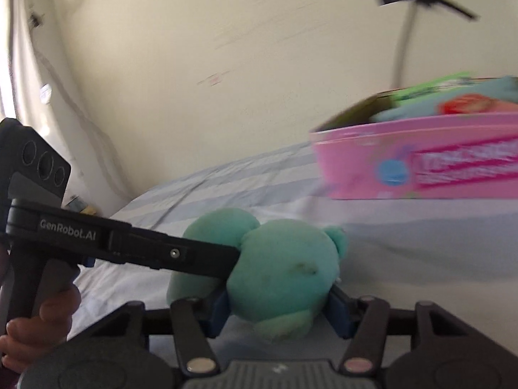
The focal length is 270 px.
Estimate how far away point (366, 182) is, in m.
0.236
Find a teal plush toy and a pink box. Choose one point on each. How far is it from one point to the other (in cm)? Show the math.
Teal plush toy: pixel (284, 274), depth ≈ 10.8 cm
Pink box: pixel (494, 155), depth ≈ 15.0 cm
Difference in the image plane ≈ 17.9 cm
Depth difference = 15.0 − 10.8 = 4.2 cm
Total distance = √(difference in the image plane² + depth difference²) = √(17.9² + 4.2²) = 18.4 cm
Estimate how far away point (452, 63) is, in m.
0.366
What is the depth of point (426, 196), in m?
0.207
